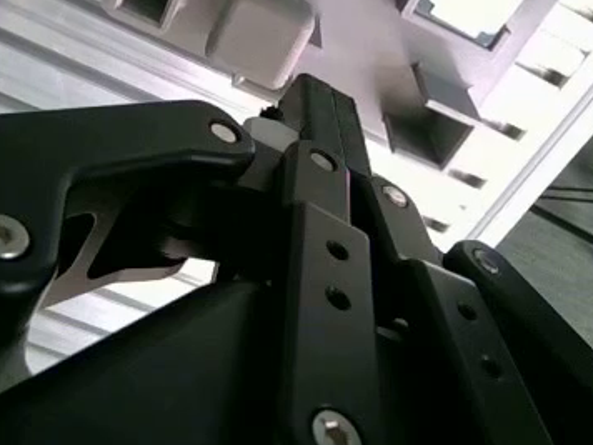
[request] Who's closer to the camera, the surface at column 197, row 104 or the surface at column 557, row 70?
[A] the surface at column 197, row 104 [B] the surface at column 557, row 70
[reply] A
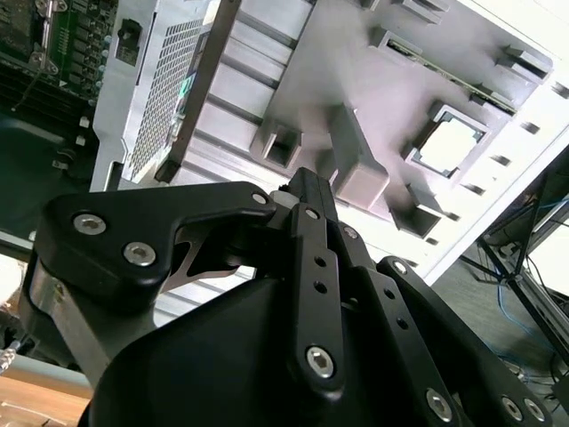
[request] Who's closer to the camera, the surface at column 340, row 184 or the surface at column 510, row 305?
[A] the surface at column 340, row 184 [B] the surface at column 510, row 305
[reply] A
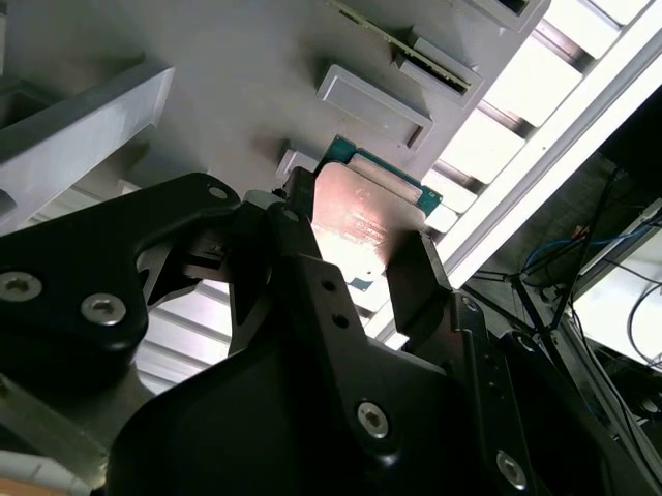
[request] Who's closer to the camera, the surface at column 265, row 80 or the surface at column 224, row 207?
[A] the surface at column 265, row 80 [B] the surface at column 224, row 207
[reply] B
